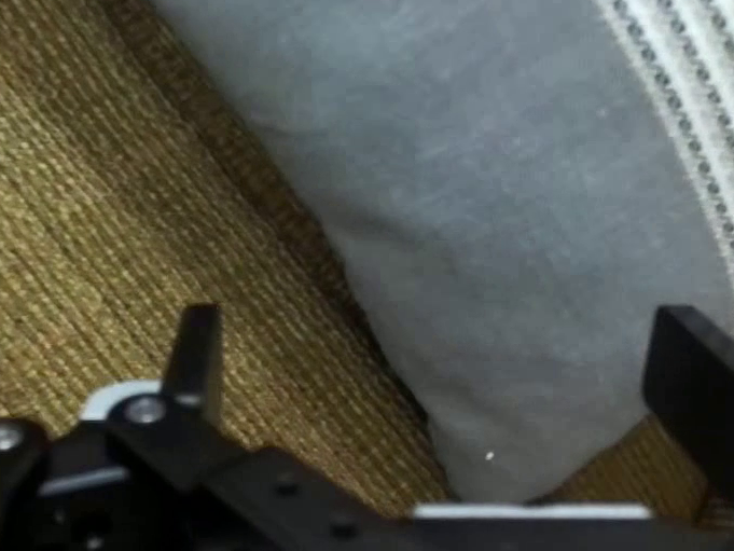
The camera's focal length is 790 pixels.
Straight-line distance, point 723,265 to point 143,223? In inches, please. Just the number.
5.7
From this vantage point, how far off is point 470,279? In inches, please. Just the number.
7.6
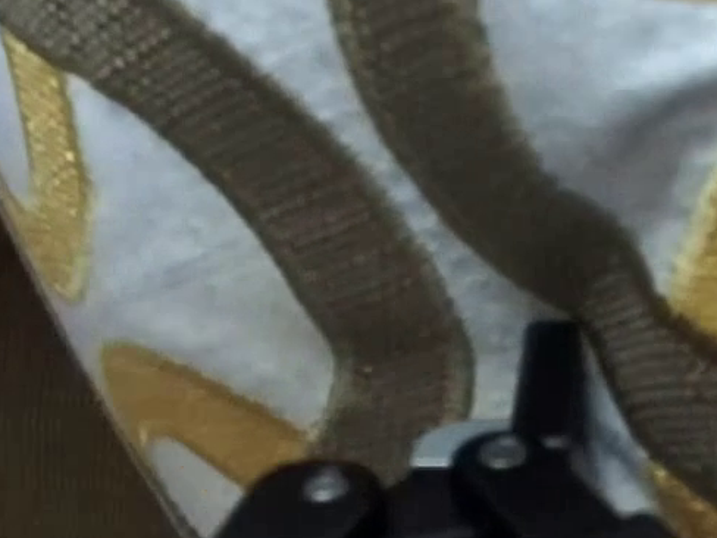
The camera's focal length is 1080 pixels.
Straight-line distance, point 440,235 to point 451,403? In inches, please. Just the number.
1.2
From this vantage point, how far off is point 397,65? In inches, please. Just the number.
5.5
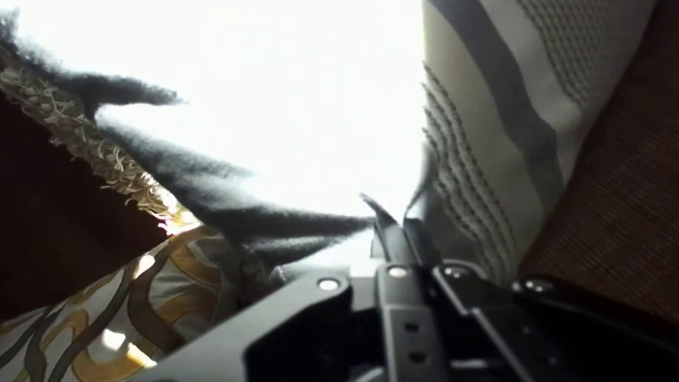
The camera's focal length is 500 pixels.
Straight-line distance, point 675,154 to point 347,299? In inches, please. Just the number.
14.0
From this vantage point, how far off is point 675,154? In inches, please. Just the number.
14.8
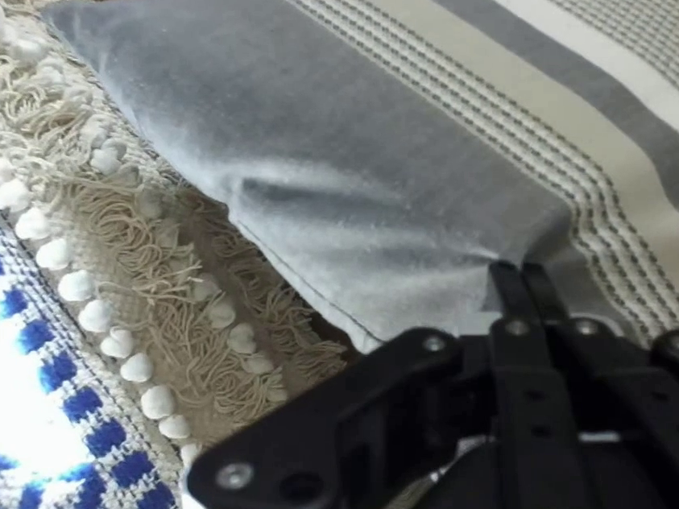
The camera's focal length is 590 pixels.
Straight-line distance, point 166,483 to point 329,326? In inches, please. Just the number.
5.1
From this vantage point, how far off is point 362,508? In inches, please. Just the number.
4.1
